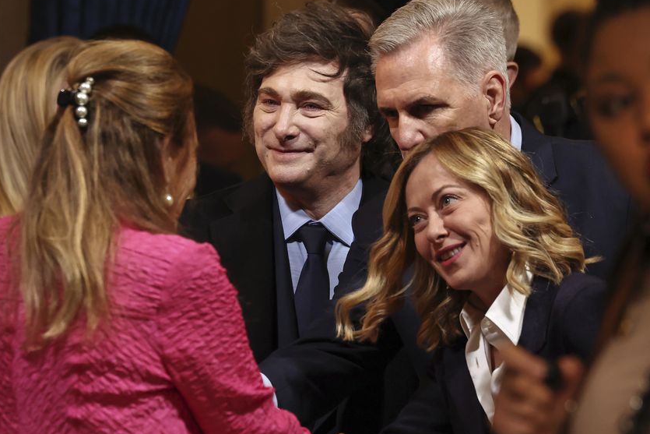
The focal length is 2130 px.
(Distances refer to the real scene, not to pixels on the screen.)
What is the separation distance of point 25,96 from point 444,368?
1.02 meters

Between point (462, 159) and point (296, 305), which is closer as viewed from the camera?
point (462, 159)

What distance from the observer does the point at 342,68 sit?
529cm

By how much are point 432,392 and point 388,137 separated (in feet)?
3.76

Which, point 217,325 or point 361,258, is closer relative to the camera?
point 217,325

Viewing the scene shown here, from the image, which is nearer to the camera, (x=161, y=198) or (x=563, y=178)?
(x=161, y=198)

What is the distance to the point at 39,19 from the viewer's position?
335 inches

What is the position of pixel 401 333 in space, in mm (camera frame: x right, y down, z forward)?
(167, 256, 4664)

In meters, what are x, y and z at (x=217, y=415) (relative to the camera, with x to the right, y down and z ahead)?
(-0.16, 0.29, 3.09)

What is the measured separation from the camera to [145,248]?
3.00 metres

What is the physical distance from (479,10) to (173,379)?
90.0 inches

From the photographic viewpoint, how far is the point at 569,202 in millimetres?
4659

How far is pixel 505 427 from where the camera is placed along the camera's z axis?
1605 millimetres

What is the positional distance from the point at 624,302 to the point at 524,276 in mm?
2317

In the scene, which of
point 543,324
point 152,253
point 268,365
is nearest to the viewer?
point 152,253

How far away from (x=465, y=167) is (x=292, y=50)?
1232mm

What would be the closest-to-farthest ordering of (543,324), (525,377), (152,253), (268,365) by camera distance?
(525,377) → (152,253) → (543,324) → (268,365)

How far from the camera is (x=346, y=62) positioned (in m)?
5.30

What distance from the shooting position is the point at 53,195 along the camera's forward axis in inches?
122

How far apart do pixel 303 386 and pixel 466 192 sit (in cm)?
67

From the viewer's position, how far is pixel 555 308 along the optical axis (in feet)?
11.8

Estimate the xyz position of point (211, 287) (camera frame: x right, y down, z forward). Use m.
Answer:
(-0.16, 0.10, 3.05)

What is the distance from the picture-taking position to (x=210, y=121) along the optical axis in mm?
8234
